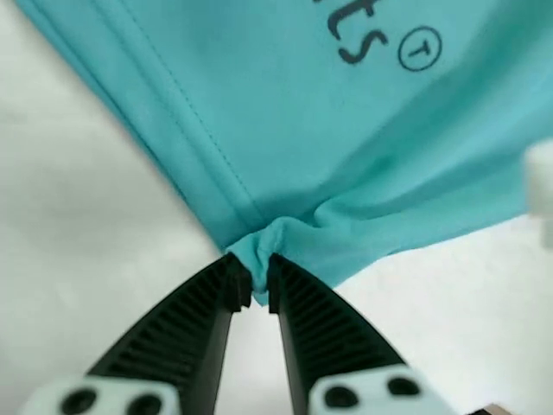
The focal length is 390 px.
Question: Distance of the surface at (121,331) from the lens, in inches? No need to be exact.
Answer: 6

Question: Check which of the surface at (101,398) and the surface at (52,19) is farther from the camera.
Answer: surface at (52,19)

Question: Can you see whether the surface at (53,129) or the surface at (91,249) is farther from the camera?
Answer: surface at (91,249)

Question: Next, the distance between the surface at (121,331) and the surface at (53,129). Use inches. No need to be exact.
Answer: 3

